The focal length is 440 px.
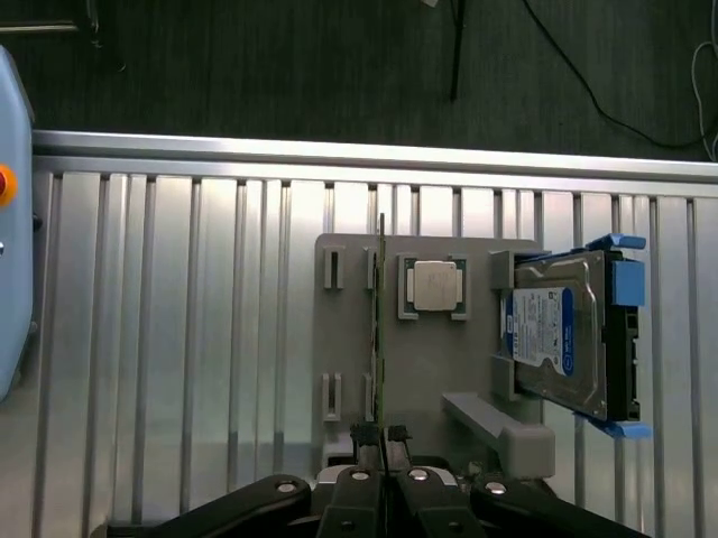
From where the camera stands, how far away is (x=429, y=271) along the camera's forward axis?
1.269 ft

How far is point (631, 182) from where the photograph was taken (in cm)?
43.3

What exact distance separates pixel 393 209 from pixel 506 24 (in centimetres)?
124.3

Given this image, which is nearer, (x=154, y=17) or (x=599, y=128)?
(x=154, y=17)

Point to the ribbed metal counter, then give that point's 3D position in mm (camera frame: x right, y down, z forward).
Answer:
(167, 336), at (-166, 55, 383)

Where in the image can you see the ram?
(379, 324)

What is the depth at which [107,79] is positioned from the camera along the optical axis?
1.20m

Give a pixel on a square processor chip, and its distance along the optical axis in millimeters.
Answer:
(432, 284), 386 millimeters

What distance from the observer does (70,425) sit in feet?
1.22

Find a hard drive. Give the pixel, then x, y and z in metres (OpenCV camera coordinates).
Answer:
(561, 336), at (0.138, 0.043, 0.299)

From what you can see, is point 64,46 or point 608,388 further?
point 64,46

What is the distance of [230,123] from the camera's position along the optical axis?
48.28 inches

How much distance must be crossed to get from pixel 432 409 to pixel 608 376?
0.555ft

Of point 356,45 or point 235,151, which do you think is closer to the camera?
point 235,151

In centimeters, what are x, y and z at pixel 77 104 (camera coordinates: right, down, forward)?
(-76.3, -46.2, 118.9)

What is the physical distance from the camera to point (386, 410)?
0.39 m

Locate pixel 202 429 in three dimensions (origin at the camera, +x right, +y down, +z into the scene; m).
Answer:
(-0.135, 0.135, 0.381)

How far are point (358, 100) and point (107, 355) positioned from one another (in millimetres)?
1085

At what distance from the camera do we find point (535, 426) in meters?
0.27

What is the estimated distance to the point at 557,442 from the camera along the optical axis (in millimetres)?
410

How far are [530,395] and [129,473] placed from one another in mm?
343

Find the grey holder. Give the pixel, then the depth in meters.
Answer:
(449, 358), 0.397 meters
